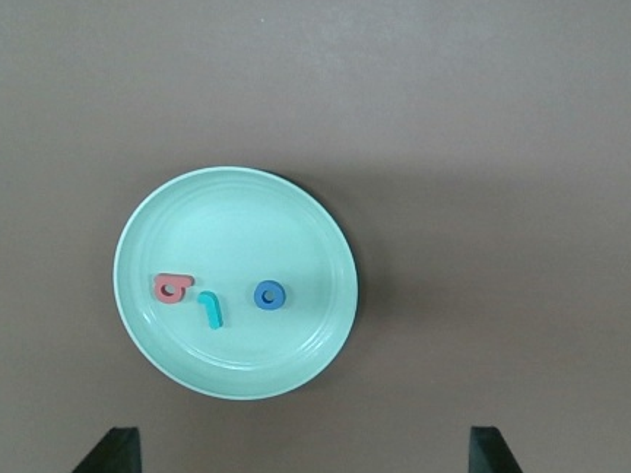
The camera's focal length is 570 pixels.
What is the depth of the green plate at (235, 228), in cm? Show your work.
Real size: about 19.8 cm
Opposite edges: (148, 197), (322, 370)
Size in pixels = sqrt((322 - 148)^2 + (370 - 197)^2) = 245 px
Depth = focal length * real size / size in pixels = 570 * 19.8 / 245 = 46.1 cm
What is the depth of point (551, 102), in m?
0.44
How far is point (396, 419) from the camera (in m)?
0.50
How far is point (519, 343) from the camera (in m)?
0.48
